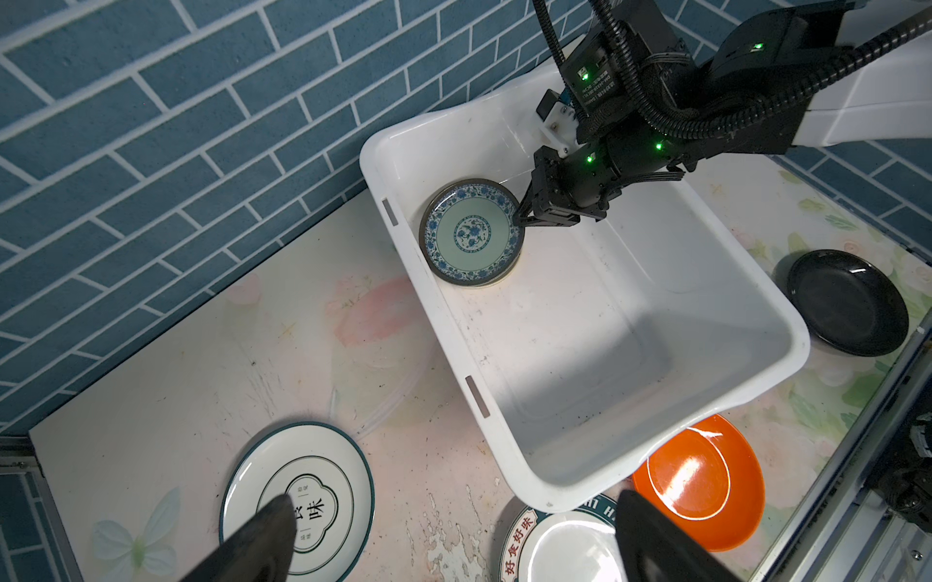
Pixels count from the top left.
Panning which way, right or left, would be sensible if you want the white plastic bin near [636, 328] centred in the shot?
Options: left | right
right
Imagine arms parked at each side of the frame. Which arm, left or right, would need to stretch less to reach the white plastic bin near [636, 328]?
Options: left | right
right
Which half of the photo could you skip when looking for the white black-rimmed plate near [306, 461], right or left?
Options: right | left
right
